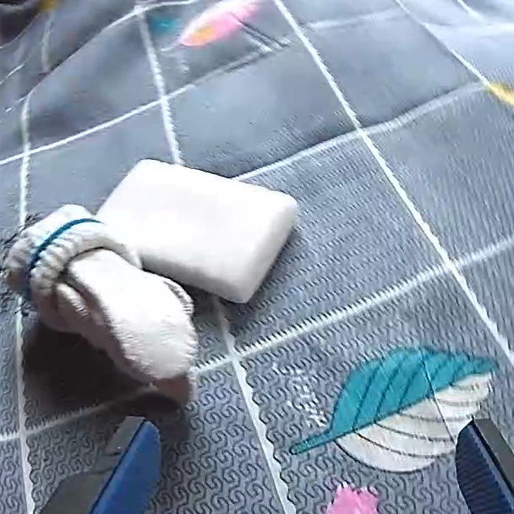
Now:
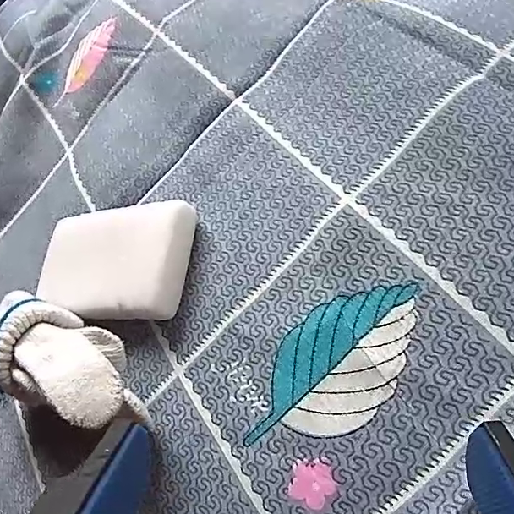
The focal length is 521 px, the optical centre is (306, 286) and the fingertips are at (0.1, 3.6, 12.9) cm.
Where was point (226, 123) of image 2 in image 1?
[346, 147]
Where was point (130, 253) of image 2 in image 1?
[223, 224]
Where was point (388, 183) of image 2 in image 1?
[489, 267]
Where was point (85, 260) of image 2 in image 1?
[167, 209]
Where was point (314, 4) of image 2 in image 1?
[456, 81]
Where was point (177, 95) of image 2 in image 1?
[302, 99]
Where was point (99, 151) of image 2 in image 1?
[200, 114]
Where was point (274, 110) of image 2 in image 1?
[396, 157]
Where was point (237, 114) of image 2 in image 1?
[359, 144]
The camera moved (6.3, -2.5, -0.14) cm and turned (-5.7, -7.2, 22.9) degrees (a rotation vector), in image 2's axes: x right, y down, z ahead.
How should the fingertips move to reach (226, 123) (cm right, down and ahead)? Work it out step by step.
In image 1: (346, 147)
Lens distortion: small
Corrected for the turn = (346, 147) rotated by (5.7, 7.2, -22.9) degrees = (343, 71)
Disparity in x = 343 - 226 = 117 px
Pixels from centre = 343 - 306 = 37 px
Depth = (focal length * move right - pixels from centre * move ahead) / disparity = (521 * 6.3 - 37 * (-0.14)) / 117 = (3282.3 - (-5.18)) / 117 = 3287.48 / 117 = 28.1 cm
Right of the camera ~ -4.6 cm
Down from the camera ~ -9.2 cm
Offset = (right, down, depth) - fingertips = (-4.6, -9.2, 28.1) - (0.1, 3.6, 12.9) = (-4.7, -12.8, 15.2) cm
Between the fingers? no
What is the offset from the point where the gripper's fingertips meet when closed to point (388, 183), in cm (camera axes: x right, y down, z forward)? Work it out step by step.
In image 1: (489, 267)
Lens distortion: small
Corrected for the turn = (489, 267) rotated by (5.7, 7.2, -22.9) degrees = (534, 125)
Disparity in x = 534 - 388 = 146 px
Pixels from centre = 534 - 306 = 228 px
Depth = (focal length * move right - pixels from centre * move ahead) / disparity = (521 * 6.3 - 228 * (-0.14)) / 146 = (3282.3 - (-31.92)) / 146 = 3314.22 / 146 = 22.7 cm
Right of the camera = (x - centre x) * depth / focal length = (388 - 306) * 22.7 / 521 = 3.6 cm
Down from the camera = (y - centre y) * depth / focal length = (183 - 286) * 22.7 / 521 = -4.5 cm
Offset = (right, down, depth) - fingertips = (3.6, -4.5, 22.7) - (0.1, 3.6, 12.9) = (3.5, -8.1, 9.8) cm
Between the fingers? no
